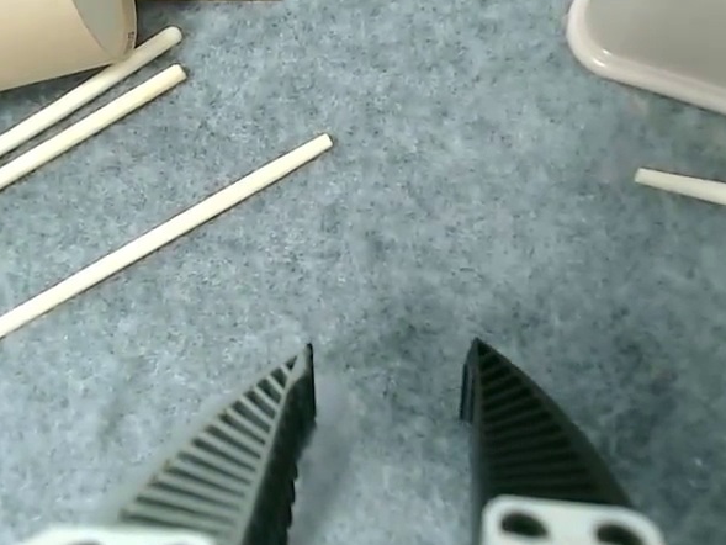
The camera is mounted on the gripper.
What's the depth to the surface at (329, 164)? 16.7 centimeters
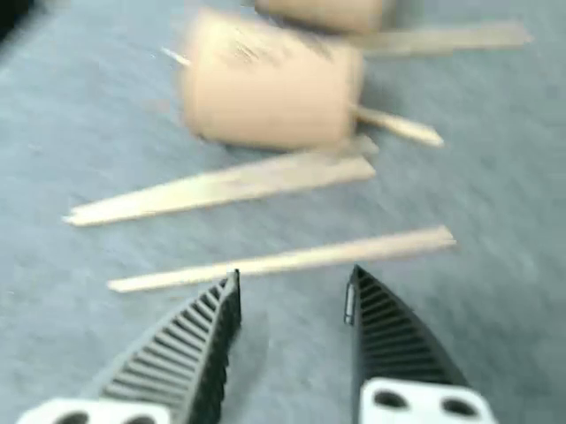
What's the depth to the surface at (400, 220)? 20.5 centimeters
